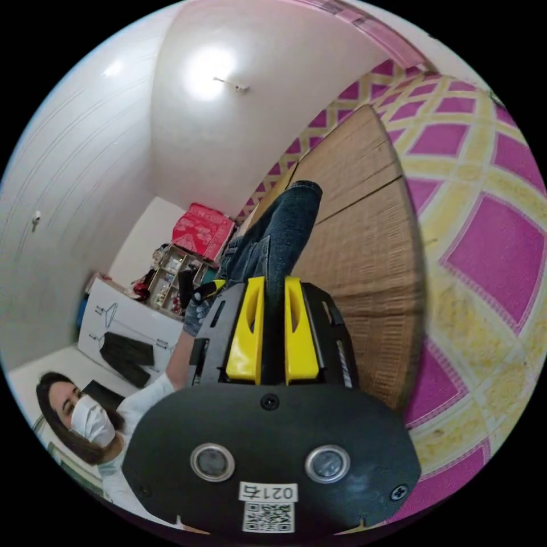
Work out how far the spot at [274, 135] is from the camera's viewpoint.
4.8 feet.
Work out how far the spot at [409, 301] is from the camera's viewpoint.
0.7 feet.
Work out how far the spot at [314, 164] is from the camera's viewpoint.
3.4 feet.
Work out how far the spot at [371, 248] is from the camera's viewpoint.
1.1 feet.
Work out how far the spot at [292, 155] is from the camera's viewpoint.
5.3 feet.
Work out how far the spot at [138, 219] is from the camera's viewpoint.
9.3 feet.
